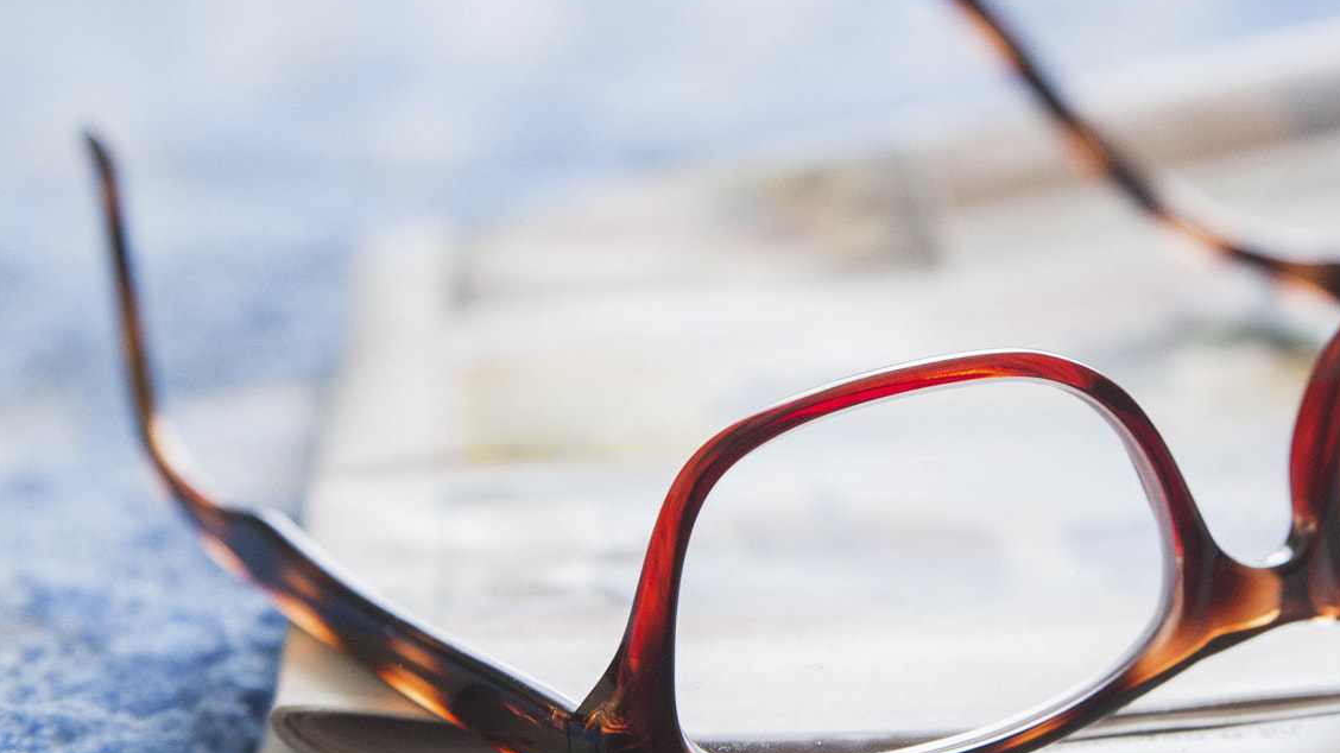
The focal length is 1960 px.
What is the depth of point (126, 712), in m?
0.191
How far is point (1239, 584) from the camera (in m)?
0.185
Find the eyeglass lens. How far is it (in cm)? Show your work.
Pixel: (914, 575)
Opposite edges: (675, 662), (1142, 487)
Size in the image = √((1142 - 675)² + (662 - 487)²) = 499 px
True size ≈ 5.2 cm
Distance from the camera = focal length × true size / size in the image = 1960 × 5.2 / 499 = 20.4 cm
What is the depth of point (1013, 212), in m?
0.300
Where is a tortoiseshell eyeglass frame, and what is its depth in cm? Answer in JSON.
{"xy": [1195, 603], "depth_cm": 18.4}
